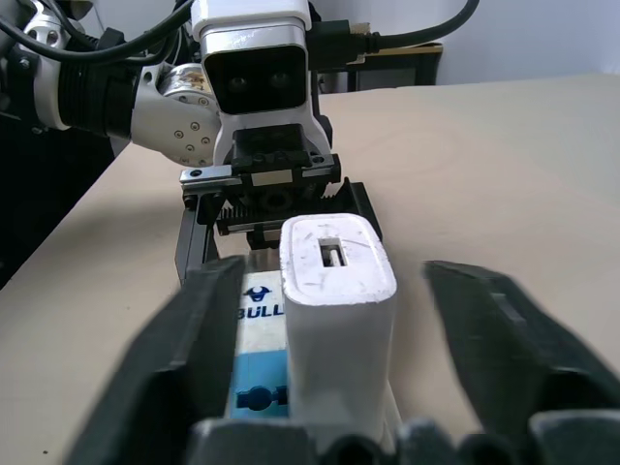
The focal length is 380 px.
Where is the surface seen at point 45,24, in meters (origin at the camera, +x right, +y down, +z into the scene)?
(-0.155, -0.123, 0.225)

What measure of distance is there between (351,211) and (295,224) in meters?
0.077

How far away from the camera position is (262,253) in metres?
0.208

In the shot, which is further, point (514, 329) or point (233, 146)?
point (233, 146)

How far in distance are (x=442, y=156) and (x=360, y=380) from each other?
33.8 centimetres

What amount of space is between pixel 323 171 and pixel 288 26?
0.059 m

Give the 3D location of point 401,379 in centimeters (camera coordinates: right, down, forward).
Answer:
(3.8, 5.8, 15.1)

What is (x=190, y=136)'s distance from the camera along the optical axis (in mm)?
253

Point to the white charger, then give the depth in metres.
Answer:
(338, 292), 0.081 metres

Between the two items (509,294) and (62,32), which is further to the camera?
(62,32)

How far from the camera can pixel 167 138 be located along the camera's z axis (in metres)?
0.253

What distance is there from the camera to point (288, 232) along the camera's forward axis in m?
0.099

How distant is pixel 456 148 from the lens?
1.319 feet

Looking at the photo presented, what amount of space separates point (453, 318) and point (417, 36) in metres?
0.126

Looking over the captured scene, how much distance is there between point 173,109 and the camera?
0.244 metres

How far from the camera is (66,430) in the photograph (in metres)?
0.142

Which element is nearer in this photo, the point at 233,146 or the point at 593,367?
the point at 593,367

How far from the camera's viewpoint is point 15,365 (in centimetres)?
17.2
